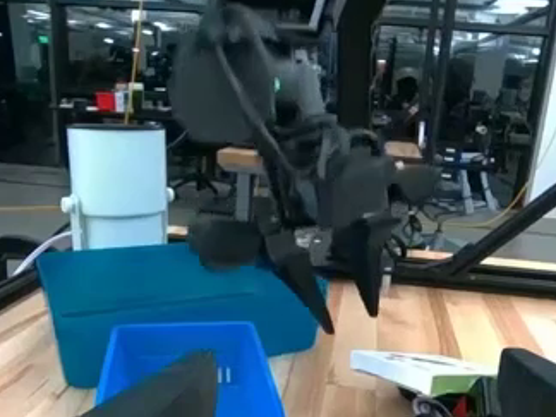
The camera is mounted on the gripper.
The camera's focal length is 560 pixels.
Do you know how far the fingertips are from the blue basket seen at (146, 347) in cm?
37.3

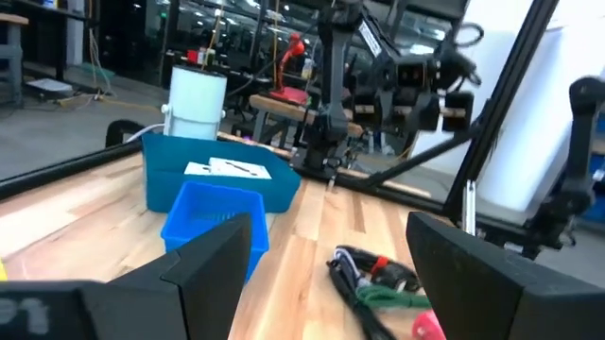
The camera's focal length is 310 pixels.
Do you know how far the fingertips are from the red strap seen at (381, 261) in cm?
36.4

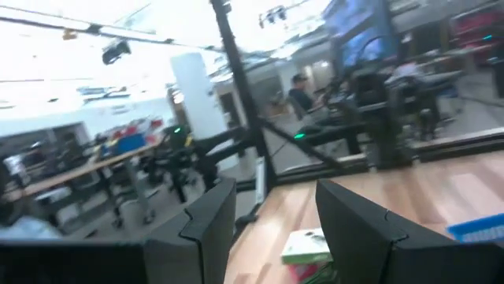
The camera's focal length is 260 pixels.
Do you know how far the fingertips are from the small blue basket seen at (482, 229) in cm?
36.0

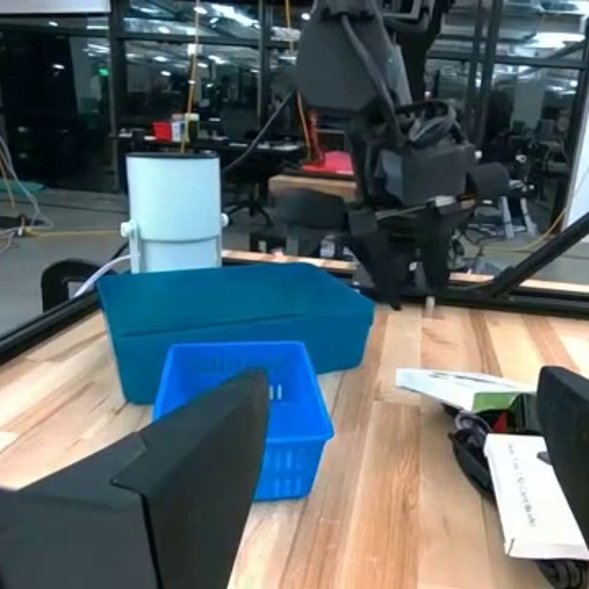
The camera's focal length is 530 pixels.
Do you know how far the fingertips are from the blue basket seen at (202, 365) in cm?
37.4

